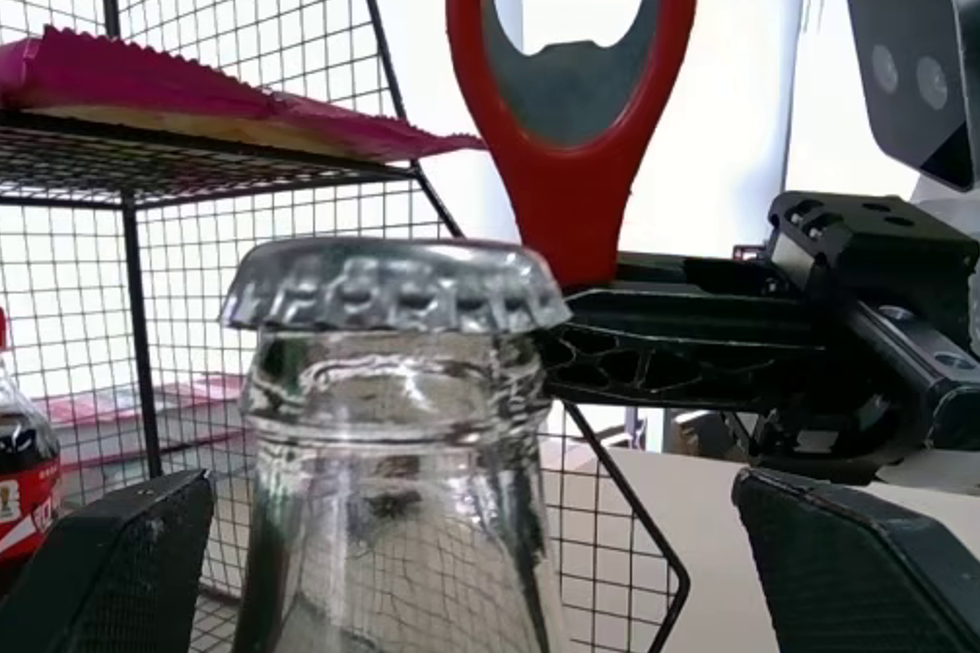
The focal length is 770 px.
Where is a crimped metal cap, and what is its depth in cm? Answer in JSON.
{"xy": [331, 298], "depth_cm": 7.7}
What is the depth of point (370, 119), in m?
0.231
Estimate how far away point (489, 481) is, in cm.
8.3
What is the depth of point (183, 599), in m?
0.089
